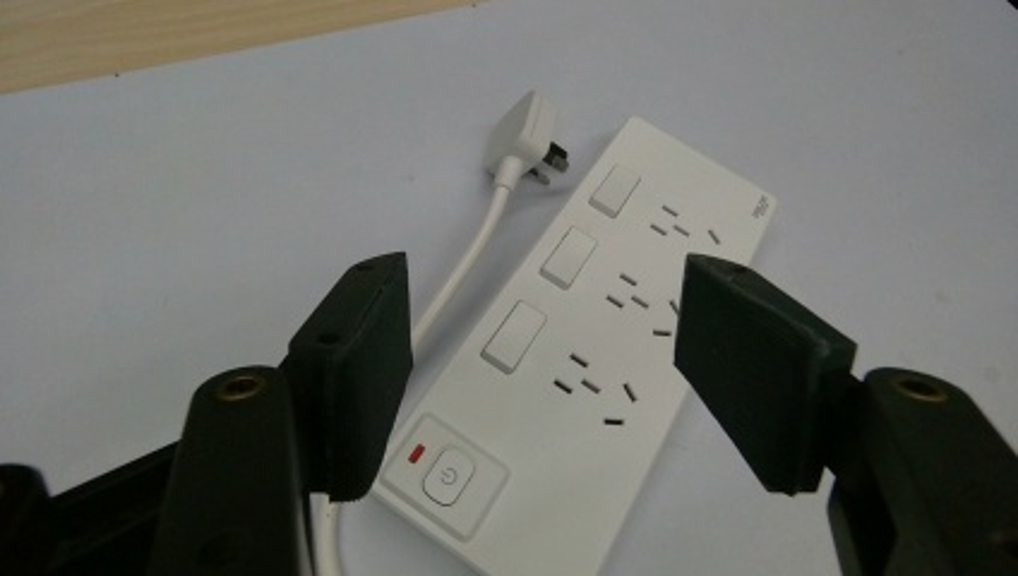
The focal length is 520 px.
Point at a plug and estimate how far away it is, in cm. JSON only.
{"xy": [522, 147], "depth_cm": 24.0}
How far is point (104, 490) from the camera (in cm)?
6.4
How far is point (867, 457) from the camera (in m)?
0.066
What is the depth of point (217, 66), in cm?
27.3
